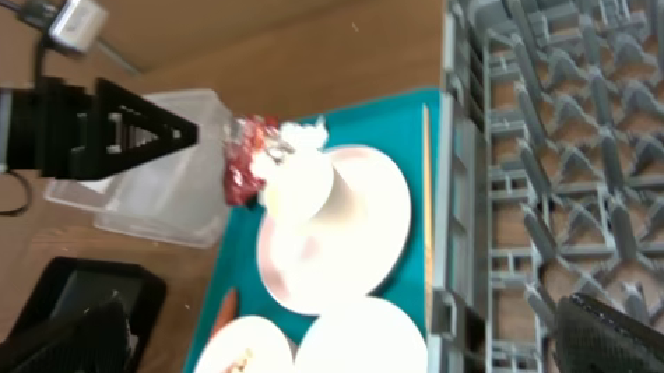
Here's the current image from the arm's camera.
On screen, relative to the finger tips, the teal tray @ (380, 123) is higher.
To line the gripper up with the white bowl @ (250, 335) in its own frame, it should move 3.5in left and 10.9in down.
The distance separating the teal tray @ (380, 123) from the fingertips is 17.7in.
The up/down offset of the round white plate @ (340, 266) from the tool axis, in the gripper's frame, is 8.9in down.
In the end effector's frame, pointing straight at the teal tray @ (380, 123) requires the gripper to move down.
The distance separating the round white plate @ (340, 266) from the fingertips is 14.6in.
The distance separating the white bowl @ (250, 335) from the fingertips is 15.2in.
